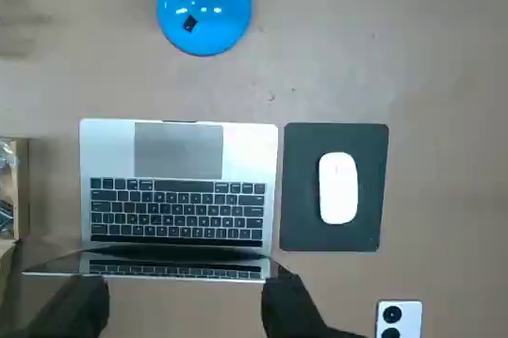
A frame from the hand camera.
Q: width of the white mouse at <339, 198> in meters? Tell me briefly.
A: 0.057 metres wide.
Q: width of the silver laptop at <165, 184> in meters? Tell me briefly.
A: 0.198 metres wide.
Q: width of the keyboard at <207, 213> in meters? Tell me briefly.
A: 0.102 metres wide.
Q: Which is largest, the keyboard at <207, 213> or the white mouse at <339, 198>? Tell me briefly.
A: The keyboard.
